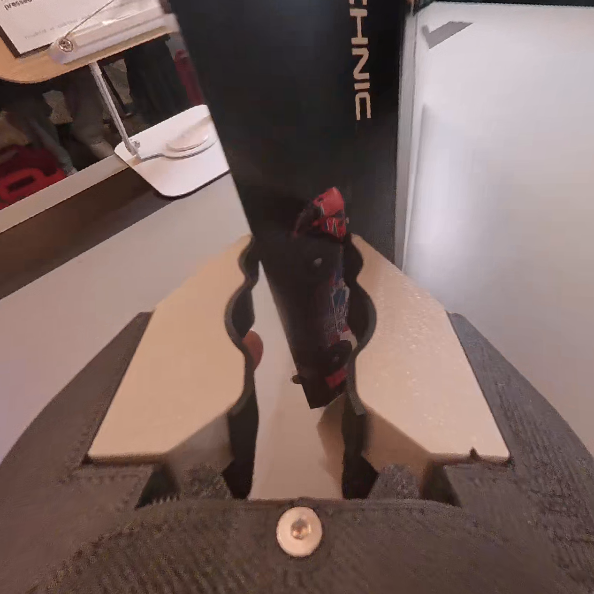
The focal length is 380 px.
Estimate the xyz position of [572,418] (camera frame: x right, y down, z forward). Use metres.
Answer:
(0.152, 0.066, 0.210)

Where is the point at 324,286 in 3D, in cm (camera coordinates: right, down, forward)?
(1.1, -0.5, 14.6)

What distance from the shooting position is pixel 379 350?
0.278 feet

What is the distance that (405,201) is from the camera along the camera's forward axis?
22.9 centimetres

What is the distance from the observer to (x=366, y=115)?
11.9 centimetres

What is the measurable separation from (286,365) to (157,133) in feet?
1.521

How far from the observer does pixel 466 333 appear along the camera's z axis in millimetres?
89

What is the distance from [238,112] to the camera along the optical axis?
99mm

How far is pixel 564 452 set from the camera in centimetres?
6.5

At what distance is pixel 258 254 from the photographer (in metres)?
0.127

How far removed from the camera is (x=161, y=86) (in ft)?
6.138

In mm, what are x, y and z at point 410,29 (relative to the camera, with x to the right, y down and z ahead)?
(39, -92, 123)

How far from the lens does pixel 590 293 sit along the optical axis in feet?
0.836

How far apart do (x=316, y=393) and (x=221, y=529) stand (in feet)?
0.457
